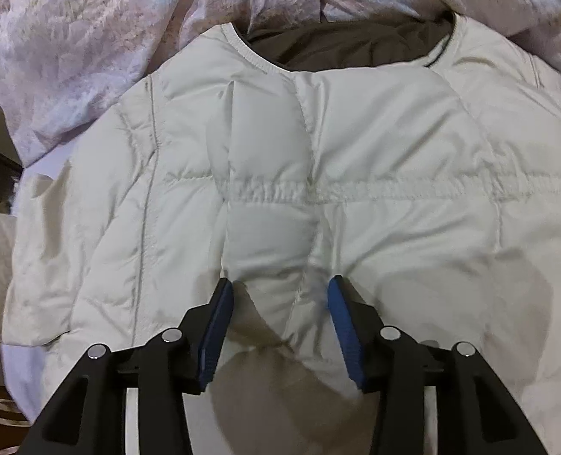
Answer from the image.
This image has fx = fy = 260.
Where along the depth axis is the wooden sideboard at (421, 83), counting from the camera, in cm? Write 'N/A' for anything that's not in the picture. N/A
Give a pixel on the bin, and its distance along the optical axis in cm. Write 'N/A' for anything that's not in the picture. N/A
Locate the jacket and estimate the distance from the camera (cm). Write 'N/A' for anything that's not in the picture. (367, 179), 12.1 cm
Between the surface at (168, 11) and the surface at (449, 252), how far is it, in cm? 27.3 cm
Quick one: depth of the crumpled pink-and-white mottled blanket at (111, 27), in cm? Write 'N/A' for anything that's not in the picture. 15.9 cm
